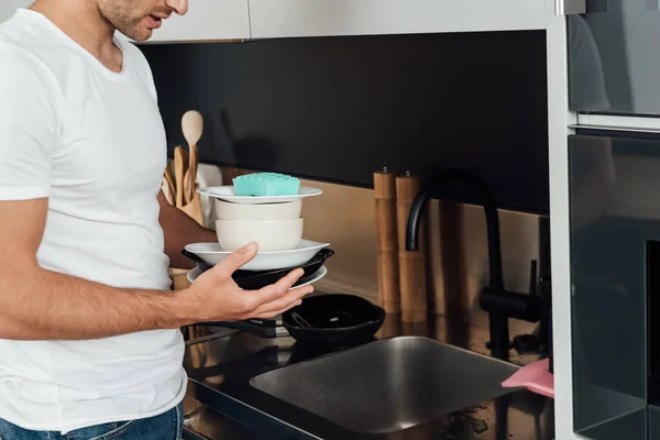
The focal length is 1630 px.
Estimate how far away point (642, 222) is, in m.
2.000
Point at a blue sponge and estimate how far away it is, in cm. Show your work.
Pixel: (266, 185)
Endpoints: (233, 184), (299, 185)
Size in the image = √((299 - 233)² + (185 - 184)²) = 66 px
Real size ≈ 9.6 cm
Distance from the camera = focal length × real size / size in the image = 1630 × 9.6 / 66 = 237.1 cm
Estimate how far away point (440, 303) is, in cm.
308.2
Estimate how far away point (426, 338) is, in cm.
296.6
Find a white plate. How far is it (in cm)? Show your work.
Pixel: (261, 257)
Endpoints: (186, 250), (327, 246)
Size in the image = √((327 - 186)² + (250 - 246)²) = 141 px
Real size ≈ 20.4 cm
Distance from the camera = focal length × real size / size in the image = 1630 × 20.4 / 141 = 235.8 cm
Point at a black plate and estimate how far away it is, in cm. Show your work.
Pixel: (267, 275)
Endpoints: (186, 257), (333, 254)
Size in the image = √((333 - 186)² + (257 - 254)²) = 147 px
Real size ≈ 21.2 cm
Distance from the camera = focal length × real size / size in the image = 1630 × 21.2 / 147 = 235.1 cm
